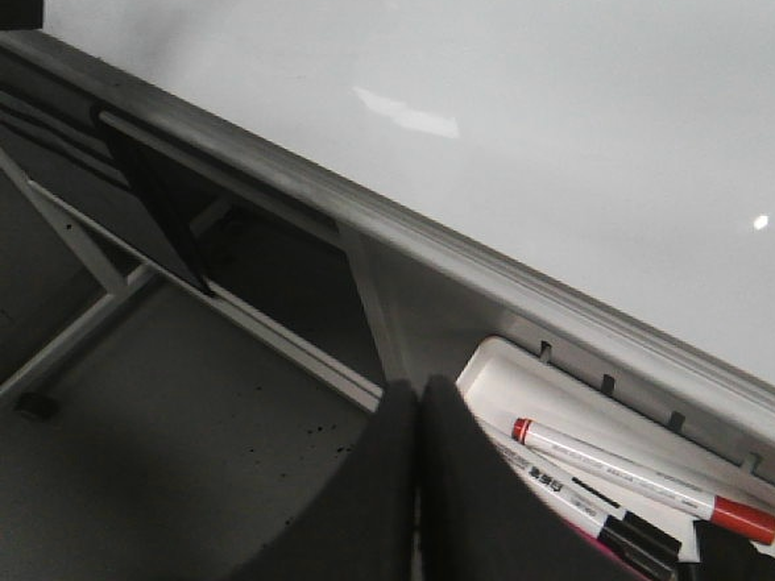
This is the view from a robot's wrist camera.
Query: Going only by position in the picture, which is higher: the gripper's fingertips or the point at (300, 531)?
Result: The gripper's fingertips
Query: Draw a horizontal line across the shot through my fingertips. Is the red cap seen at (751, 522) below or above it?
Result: Below
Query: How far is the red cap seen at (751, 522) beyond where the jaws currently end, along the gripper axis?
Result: Roughly 6.6in
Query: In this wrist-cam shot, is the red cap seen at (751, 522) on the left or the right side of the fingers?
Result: Right
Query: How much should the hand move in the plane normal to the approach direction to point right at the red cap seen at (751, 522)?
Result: 6.7in to the right / 7.1in down
